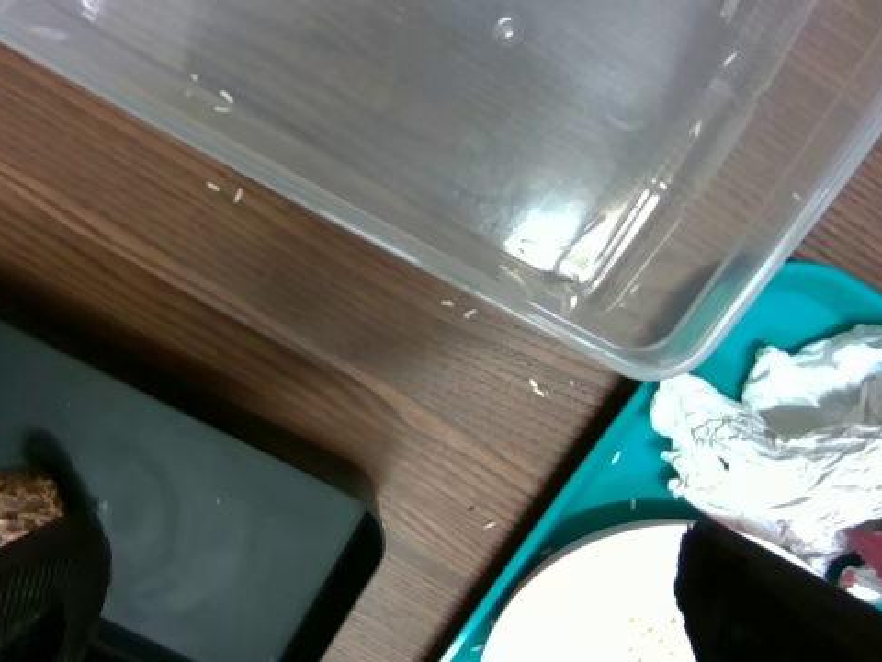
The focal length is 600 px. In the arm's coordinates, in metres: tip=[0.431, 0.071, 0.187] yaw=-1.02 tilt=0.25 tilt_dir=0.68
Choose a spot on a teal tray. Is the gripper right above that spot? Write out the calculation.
Teal tray: pixel (816, 302)
Going straight down, the gripper lands at: (404, 319)
Offset right in the image ~ 0.184 m
Offset up in the image ~ 0.014 m
Image right, in the arm's axes = (cos(yaw), sin(yaw)) = (cos(-1.02), sin(-1.02)) = (0.523, -0.852)
Image up, in the arm's axes = (-sin(yaw), cos(yaw)) = (0.852, 0.523)
Move = offset right * image right + offset up * image up = 0.184 * (0.523, -0.852) + 0.014 * (0.852, 0.523) = (0.108, -0.149) m
Target = tip + move = (0.431, 0.071) + (0.108, -0.149) = (0.539, -0.078) m
Distance to move = sqrt(0.108**2 + (-0.149)**2) = 0.184 m
Lined up (within 0.02 m)? 0.184 >= 0.02, so no
